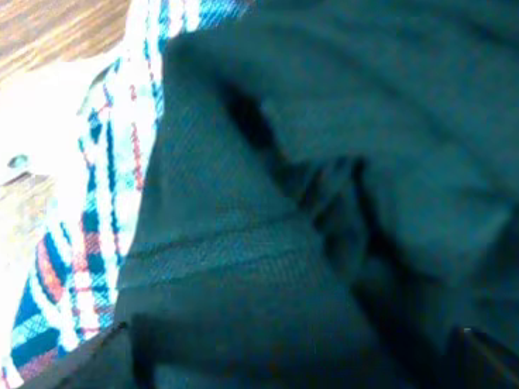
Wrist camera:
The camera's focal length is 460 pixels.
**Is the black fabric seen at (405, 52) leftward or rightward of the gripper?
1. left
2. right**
2

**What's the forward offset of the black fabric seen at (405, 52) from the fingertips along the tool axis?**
0.8 centimetres

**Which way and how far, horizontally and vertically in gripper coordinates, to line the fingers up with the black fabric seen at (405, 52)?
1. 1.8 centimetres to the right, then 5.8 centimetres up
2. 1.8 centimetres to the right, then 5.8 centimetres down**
1

